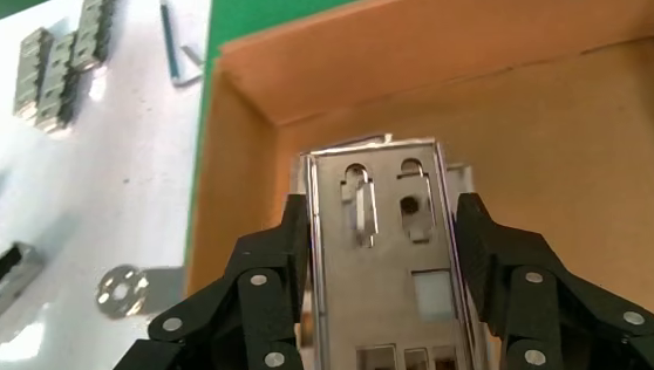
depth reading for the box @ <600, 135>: 19 cm
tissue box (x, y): tissue box not found
